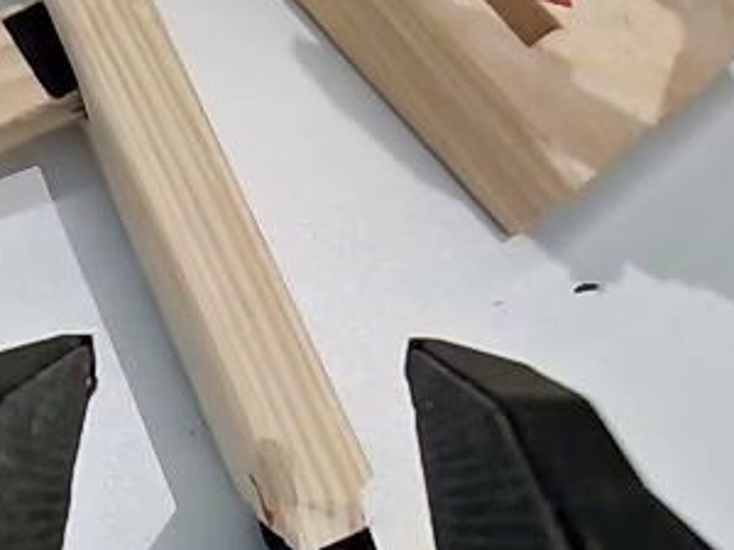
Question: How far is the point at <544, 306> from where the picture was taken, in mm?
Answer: ~196 millimeters.

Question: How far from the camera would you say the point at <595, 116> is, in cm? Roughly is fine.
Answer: ~18 centimeters.

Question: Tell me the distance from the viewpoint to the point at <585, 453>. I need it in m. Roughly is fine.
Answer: ~0.07 meters.

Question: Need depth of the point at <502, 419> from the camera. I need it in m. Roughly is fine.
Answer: ~0.07 meters.

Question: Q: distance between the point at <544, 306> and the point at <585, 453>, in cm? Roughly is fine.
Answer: ~13 centimeters.

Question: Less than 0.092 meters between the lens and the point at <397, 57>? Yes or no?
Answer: No.

